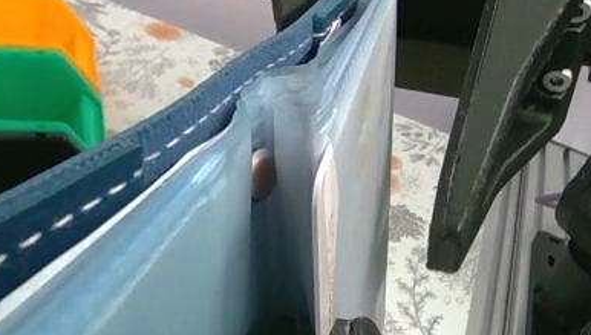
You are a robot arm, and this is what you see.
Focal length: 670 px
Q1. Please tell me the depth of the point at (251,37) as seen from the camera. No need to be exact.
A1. 88 cm

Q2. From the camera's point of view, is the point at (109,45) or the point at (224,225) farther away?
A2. The point at (109,45)

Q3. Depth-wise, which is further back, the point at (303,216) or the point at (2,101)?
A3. The point at (2,101)

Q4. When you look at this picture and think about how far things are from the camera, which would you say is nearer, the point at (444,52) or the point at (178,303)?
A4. The point at (178,303)

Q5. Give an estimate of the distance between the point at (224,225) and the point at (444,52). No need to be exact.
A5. 12 cm

